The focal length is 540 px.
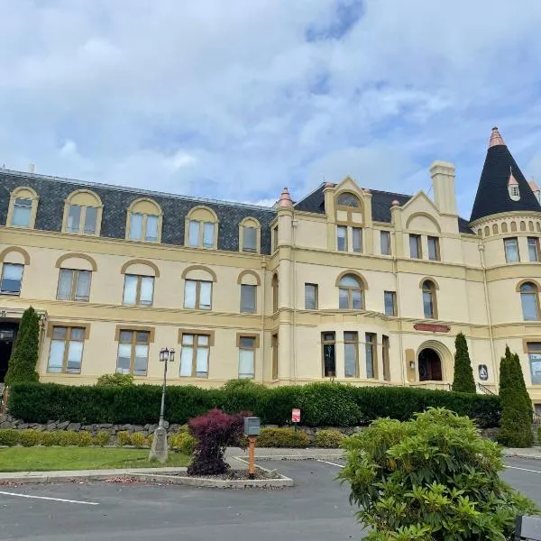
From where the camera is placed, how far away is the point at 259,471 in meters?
15.1

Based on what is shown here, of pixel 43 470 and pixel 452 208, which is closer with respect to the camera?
pixel 43 470

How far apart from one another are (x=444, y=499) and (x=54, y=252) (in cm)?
2831

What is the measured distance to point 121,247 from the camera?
3072 centimetres

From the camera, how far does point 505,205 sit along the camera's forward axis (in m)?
35.3

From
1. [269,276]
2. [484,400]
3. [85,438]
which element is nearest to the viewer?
[85,438]

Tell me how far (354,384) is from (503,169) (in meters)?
19.6

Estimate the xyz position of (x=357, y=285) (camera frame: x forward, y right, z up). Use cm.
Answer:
(3244, 525, -90)

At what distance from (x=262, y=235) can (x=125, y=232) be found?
333 inches

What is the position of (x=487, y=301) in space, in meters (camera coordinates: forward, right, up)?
(34.56, 13.95, -2.00)

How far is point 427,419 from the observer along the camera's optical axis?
19.0 ft

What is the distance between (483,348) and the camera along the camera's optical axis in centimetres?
3341

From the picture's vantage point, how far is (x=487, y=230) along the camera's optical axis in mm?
35688

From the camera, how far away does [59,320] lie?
93.7ft

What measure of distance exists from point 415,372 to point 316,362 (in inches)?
244

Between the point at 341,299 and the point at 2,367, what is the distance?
19118 millimetres

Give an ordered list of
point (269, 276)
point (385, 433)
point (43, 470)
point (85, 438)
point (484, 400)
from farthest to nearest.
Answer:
1. point (269, 276)
2. point (484, 400)
3. point (85, 438)
4. point (43, 470)
5. point (385, 433)

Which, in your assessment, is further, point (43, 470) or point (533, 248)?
point (533, 248)

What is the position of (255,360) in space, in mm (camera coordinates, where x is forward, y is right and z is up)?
(31422, -870, -5249)

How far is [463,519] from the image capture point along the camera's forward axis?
477cm

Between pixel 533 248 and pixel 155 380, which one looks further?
pixel 533 248

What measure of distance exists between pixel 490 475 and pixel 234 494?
827 centimetres

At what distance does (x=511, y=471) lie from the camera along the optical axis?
18016 mm
